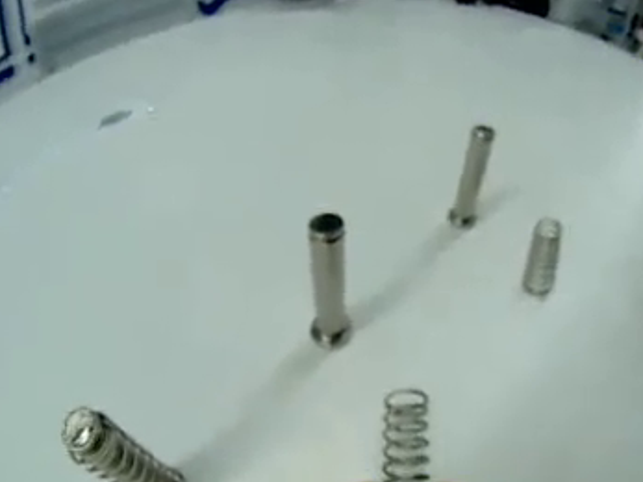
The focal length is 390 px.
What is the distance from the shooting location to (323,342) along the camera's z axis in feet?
0.51

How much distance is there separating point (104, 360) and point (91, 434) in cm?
9.2

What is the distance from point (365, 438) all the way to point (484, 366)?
5.8cm

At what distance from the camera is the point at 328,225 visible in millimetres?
122

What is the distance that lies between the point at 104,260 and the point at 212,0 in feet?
7.26

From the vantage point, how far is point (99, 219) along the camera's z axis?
235 mm

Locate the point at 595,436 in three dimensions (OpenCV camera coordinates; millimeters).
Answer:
(107, 76, 113)

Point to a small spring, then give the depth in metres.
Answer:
(404,434), 0.125 metres

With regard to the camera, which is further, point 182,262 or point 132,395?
point 182,262

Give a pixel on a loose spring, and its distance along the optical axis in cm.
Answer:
[543,256], 17.8 cm

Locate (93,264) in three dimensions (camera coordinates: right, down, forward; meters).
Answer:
(-0.134, 0.008, 0.203)

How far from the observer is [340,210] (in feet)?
0.73

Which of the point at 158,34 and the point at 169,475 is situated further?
the point at 158,34

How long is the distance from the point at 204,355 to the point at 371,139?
19.9 centimetres

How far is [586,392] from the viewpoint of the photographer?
0.13 meters

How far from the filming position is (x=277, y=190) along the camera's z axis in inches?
9.50

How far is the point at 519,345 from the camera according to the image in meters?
0.15

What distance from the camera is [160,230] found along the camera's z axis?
220 millimetres

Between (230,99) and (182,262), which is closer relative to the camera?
(182,262)
